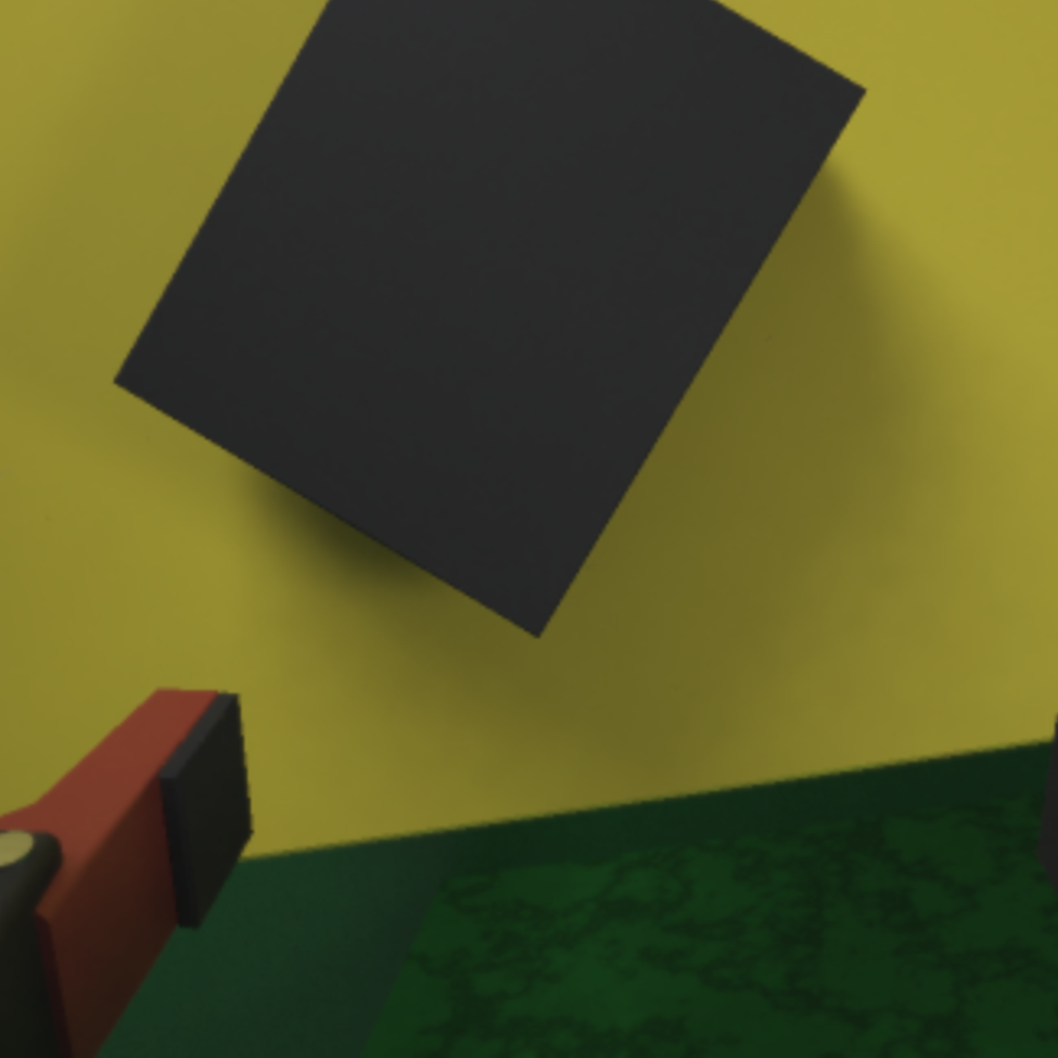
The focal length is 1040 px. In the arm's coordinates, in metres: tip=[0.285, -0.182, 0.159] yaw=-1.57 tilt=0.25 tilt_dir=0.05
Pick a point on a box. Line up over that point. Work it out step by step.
Box: pixel (486, 232)
Going straight down, the gripper lands at: (655, 548)
Gap right in the image ~ -0.038 m
Gap up in the image ~ 0.078 m
Image right, in the arm's axes = (cos(yaw), sin(yaw)) = (cos(-1.57), sin(-1.57)) = (0.001, -1.000)
Image up, in the arm's axes = (-sin(yaw), cos(yaw)) = (1.000, 0.001)
Move = gap right * image right + gap up * image up = -0.038 * (0.001, -1.000) + 0.078 * (1.000, 0.001) = (0.078, 0.038) m
Target = tip + move = (0.285, -0.182) + (0.078, 0.038) = (0.363, -0.144) m
Distance to move = sqrt(0.078**2 + 0.038**2) = 0.087 m
Already lined up (within 0.02 m)? 0.087 >= 0.02, so no
